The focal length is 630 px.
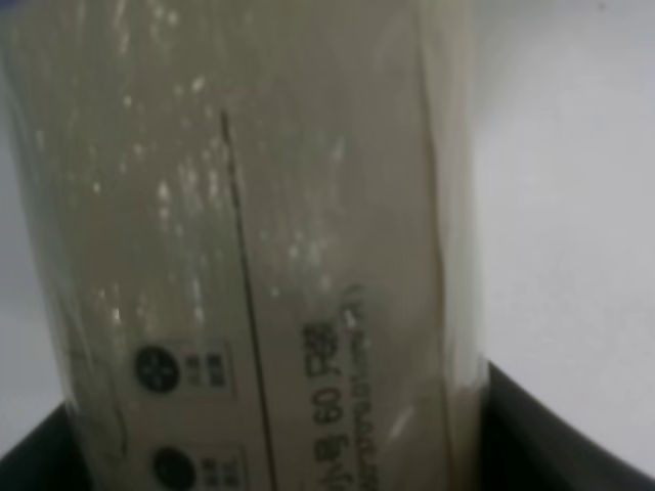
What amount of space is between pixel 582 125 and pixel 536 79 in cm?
1.6

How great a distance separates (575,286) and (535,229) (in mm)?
22

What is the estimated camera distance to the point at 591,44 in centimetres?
13.3

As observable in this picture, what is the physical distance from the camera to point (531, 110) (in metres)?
0.141

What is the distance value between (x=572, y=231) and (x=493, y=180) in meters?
0.025

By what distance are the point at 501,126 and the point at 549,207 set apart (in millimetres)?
24

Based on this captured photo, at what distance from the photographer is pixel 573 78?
0.137 m

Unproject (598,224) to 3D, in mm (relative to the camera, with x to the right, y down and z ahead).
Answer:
(65, -8, 155)

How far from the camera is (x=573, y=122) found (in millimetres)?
142

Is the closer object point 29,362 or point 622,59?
point 622,59

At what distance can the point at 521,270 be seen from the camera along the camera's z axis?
0.163 meters

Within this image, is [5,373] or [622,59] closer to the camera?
[622,59]

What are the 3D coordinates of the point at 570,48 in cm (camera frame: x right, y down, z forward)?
(5.0, -4.4, 13.3)

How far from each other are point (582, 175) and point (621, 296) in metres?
0.039

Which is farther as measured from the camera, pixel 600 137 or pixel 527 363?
pixel 527 363

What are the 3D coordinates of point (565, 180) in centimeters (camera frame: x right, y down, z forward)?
(5.5, -1.8, 14.9)

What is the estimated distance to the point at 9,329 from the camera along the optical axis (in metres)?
0.161

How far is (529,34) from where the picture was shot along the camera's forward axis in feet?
0.432

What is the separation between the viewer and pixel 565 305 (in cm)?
16.9

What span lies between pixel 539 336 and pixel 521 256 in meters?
0.027

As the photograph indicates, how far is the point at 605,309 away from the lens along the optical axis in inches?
6.66
